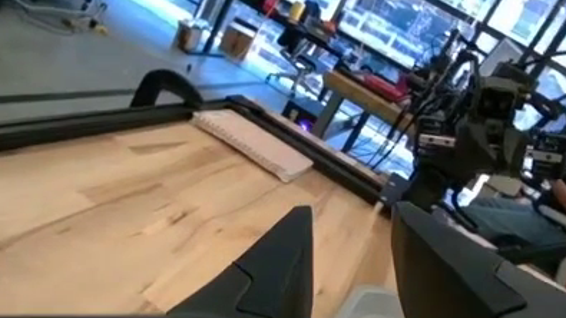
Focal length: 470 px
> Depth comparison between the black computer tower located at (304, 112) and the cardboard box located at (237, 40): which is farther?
The cardboard box.
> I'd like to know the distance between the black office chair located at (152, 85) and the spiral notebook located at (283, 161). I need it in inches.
9.1 inches.
